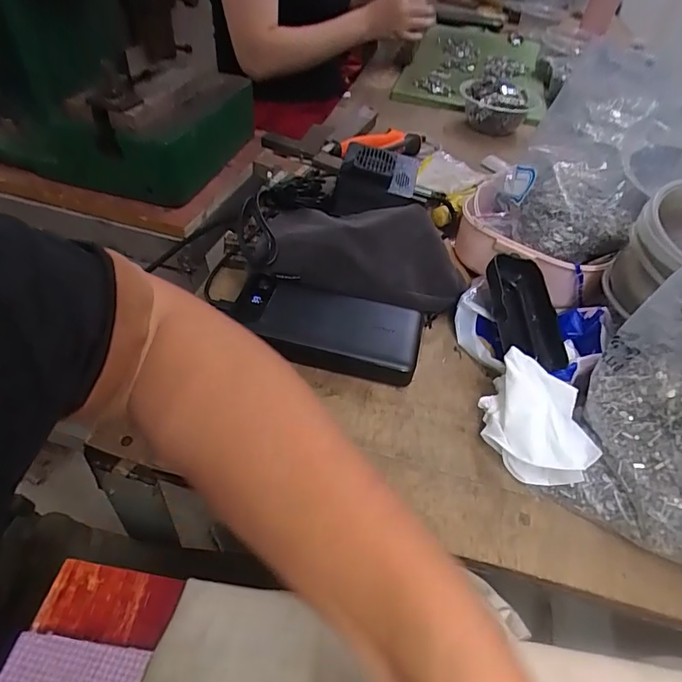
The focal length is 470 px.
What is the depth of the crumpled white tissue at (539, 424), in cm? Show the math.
Edge pixels: (481, 397), (587, 469)
Actual span ≈ 9.0 cm
Span in the image = √((587 - 481)² + (469 - 397)²) = 128 px
Distance from the camera = focal length × actual span / span in the image = 470 × 9.0 / 128 = 33.0 cm
